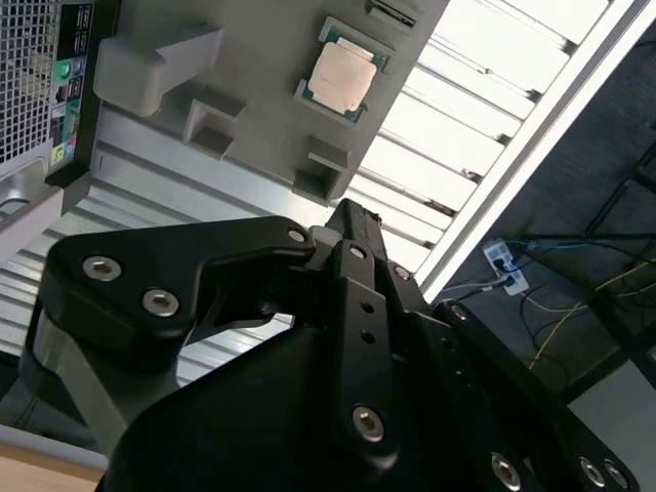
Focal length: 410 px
Prompt: From where this photo was taken, how far away is the point at [206, 299]?
Response: 10 centimetres.

Prompt: Is distance camera to the point at [534, 216] smaller than 300 centimetres? Answer yes or no.
Response: Yes.

Prompt: Please determine how far apart the point at [139, 324] and the point at [534, 216] are.
Response: 140 centimetres.

Prompt: Please compute the straight-line distance between the point at [347, 85] and the point at [17, 166].
Response: 24 centimetres.

Prompt: What's the camera's distance to the point at [17, 166]?
Response: 28 centimetres.

